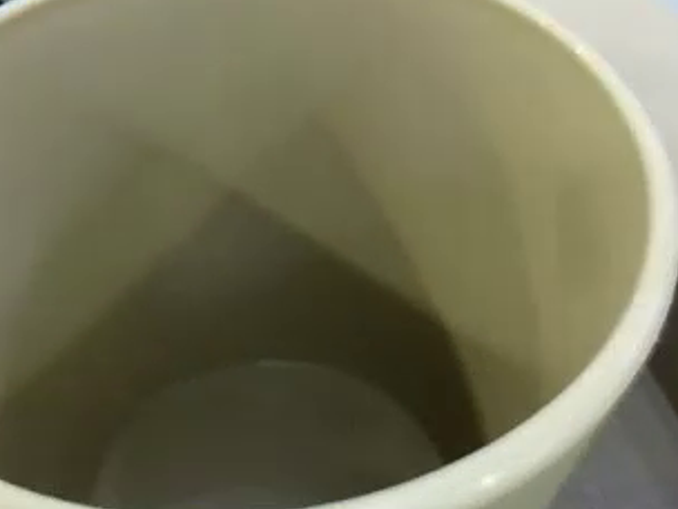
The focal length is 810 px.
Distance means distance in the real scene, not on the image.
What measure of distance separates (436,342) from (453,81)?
1.69 inches

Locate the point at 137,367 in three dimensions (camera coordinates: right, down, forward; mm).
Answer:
(-33, 19, 131)

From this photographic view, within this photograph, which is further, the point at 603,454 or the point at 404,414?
the point at 603,454

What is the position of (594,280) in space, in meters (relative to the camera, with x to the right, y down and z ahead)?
(0.026, 0.002, 0.080)

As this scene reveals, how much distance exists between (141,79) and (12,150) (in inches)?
0.77

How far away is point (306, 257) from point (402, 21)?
0.044 metres

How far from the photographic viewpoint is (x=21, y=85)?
0.301ft

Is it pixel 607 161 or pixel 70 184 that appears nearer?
pixel 607 161

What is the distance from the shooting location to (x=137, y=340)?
0.419 feet

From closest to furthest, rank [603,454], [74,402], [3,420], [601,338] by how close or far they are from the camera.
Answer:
[601,338]
[3,420]
[74,402]
[603,454]

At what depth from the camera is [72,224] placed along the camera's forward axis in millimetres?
107

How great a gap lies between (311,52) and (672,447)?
0.628 feet

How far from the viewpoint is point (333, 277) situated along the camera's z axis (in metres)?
0.128

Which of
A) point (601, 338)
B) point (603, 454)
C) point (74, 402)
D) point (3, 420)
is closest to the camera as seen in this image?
point (601, 338)

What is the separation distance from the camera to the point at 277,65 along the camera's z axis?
106mm

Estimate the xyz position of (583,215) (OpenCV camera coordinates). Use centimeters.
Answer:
(2.6, -0.4, 8.4)

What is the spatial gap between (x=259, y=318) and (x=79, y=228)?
39mm

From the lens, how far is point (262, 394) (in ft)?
0.459

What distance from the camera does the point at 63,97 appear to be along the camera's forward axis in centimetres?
9.7

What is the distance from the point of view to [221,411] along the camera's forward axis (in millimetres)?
137

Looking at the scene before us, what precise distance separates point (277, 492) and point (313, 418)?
0.049 ft

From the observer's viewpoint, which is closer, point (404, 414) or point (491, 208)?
point (491, 208)

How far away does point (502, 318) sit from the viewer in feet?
0.345
